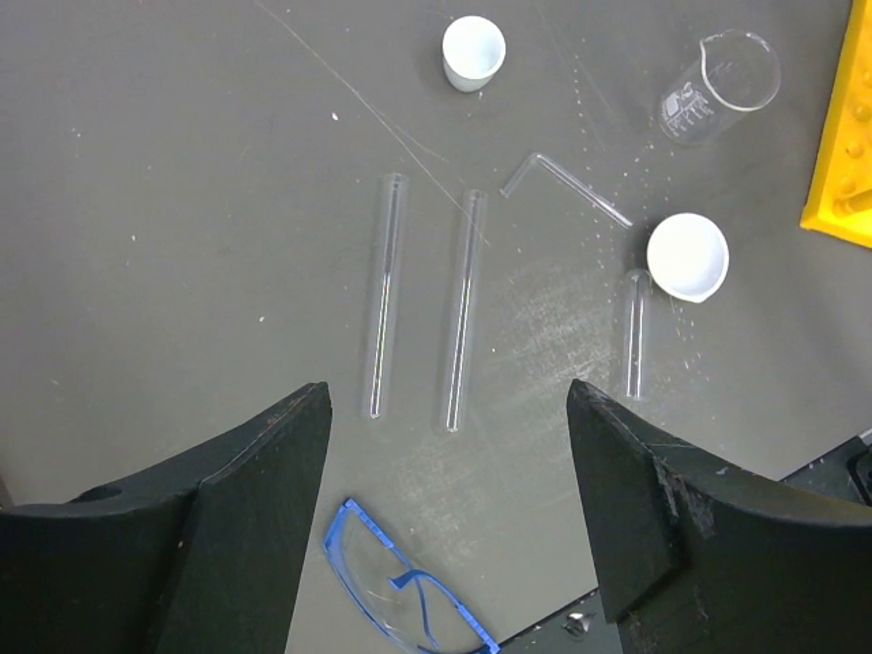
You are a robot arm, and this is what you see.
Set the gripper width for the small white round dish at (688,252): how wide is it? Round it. Approximately 6 centimeters.
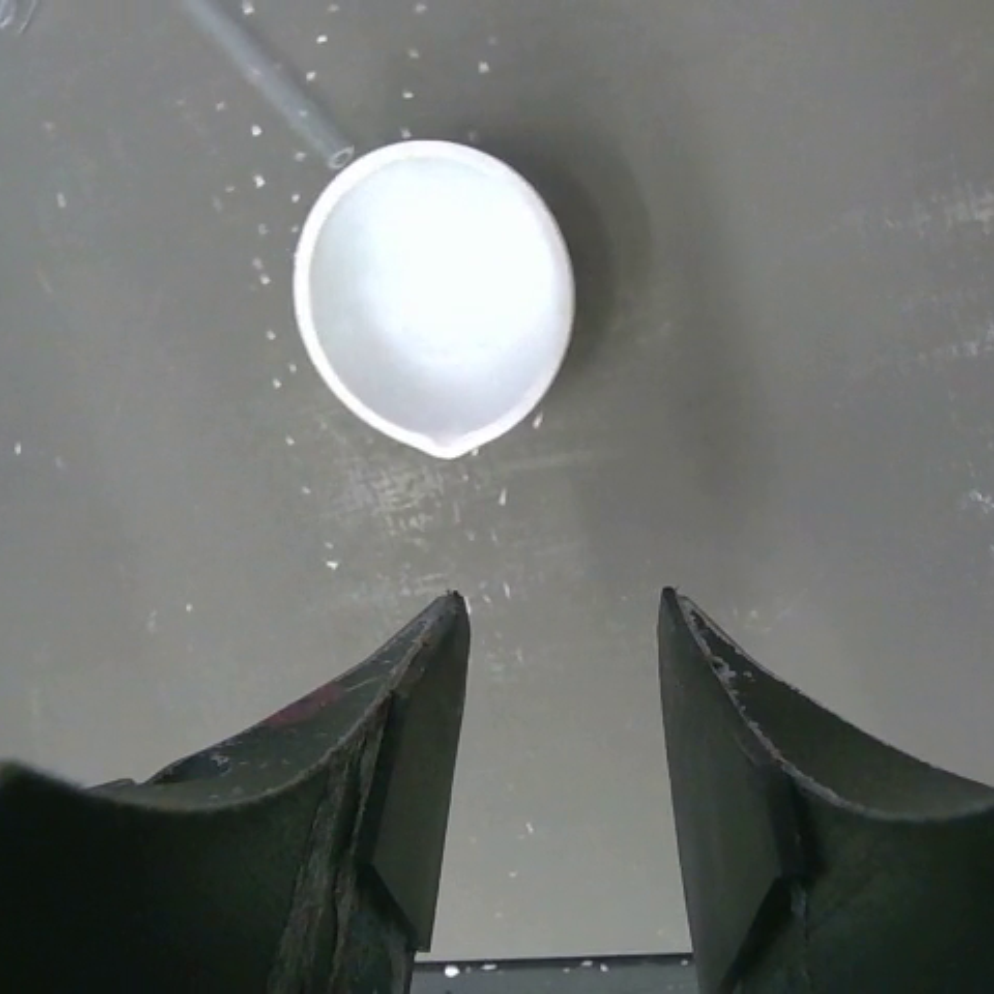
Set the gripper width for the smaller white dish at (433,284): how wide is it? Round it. Approximately 7 centimeters.
